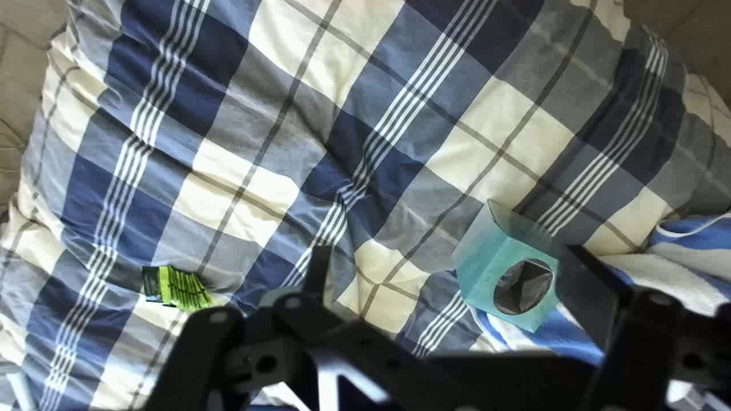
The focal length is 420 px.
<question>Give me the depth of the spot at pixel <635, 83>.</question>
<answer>About 60.4 cm.</answer>
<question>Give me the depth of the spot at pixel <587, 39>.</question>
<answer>About 56.8 cm.</answer>
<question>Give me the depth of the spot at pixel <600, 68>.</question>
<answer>About 58.1 cm.</answer>
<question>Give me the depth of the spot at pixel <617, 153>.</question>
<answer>About 62.0 cm.</answer>
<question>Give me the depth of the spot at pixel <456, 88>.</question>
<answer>About 56.7 cm.</answer>
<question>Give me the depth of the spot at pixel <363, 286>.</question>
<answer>About 72.3 cm.</answer>
